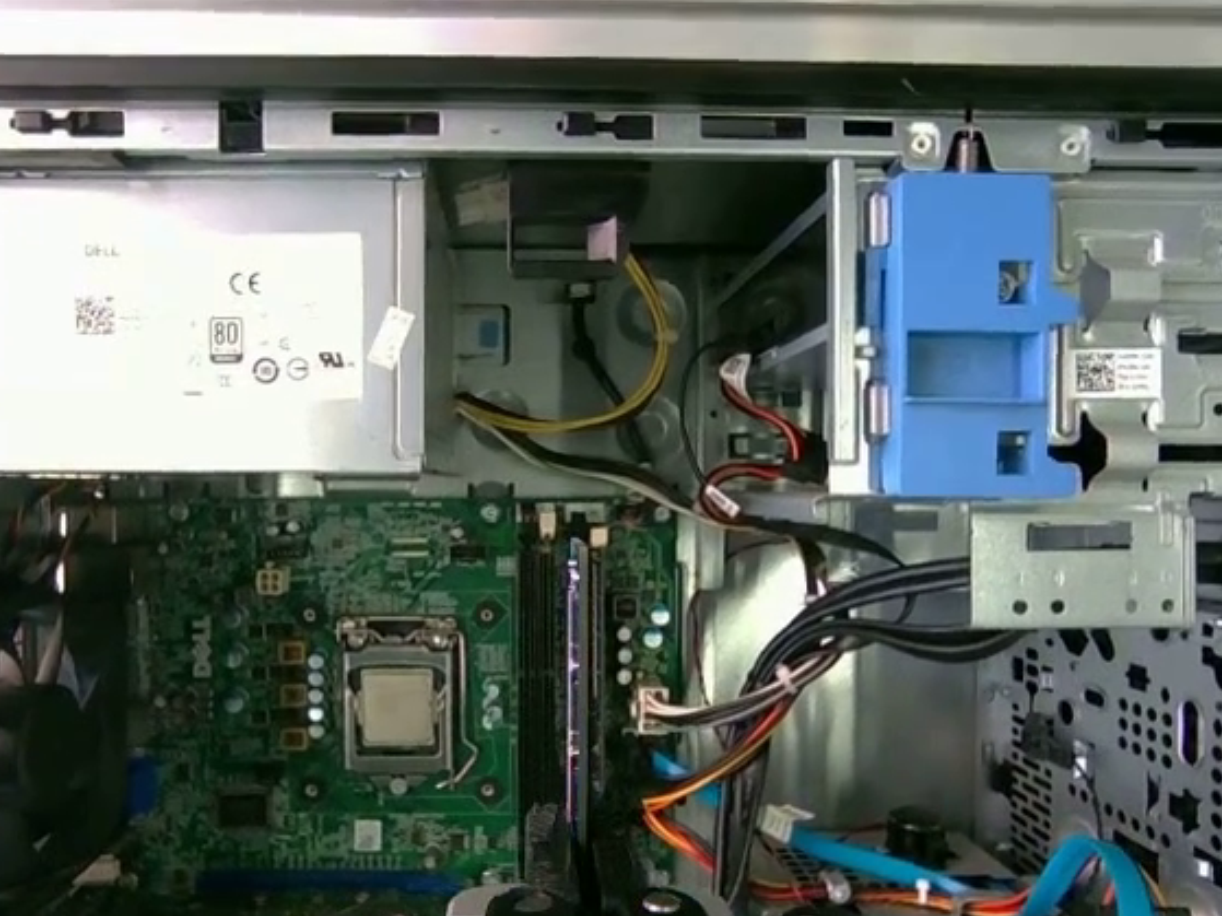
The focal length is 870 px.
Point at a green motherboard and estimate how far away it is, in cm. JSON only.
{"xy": [337, 648], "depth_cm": 36.5}
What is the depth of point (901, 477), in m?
0.214
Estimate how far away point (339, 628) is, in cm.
36.1
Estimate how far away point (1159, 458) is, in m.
0.224
